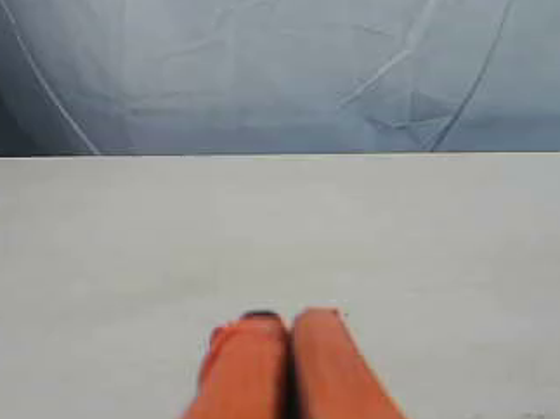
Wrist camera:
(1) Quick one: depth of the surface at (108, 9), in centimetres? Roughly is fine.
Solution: 68 centimetres
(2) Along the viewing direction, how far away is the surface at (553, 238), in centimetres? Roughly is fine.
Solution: 58 centimetres
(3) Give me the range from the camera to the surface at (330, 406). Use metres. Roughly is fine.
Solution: 0.09 metres
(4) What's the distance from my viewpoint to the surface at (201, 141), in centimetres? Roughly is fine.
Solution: 73 centimetres
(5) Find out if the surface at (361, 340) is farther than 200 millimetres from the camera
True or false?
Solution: true
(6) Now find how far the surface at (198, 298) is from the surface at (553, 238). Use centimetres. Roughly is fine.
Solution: 24 centimetres
